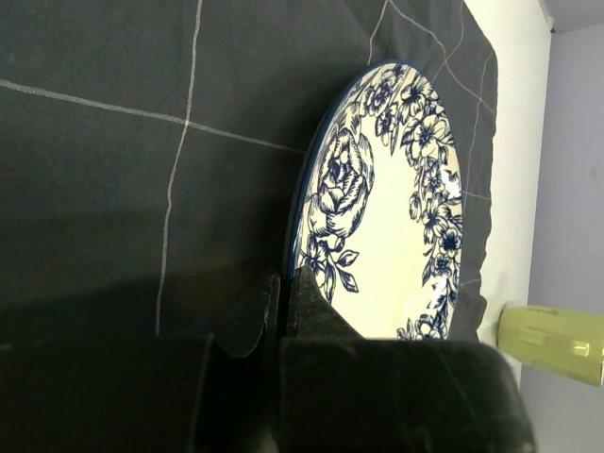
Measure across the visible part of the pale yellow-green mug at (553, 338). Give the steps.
Real span: about 7.7 cm
Edge pixels: (548, 370), (558, 308)
Apparent span = sqrt((558 - 548)^2 + (370 - 308)^2) = 63 px
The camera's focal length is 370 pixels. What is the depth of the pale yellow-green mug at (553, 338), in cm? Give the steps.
Depth = focal length * real span / apparent span = 370 * 7.7 / 63 = 45.2 cm
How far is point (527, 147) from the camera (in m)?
0.549
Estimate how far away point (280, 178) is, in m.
0.162
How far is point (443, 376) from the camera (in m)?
0.031
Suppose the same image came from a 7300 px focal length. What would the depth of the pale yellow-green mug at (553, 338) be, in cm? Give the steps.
Depth = focal length * real span / apparent span = 7300 * 7.7 / 63 = 892.2 cm
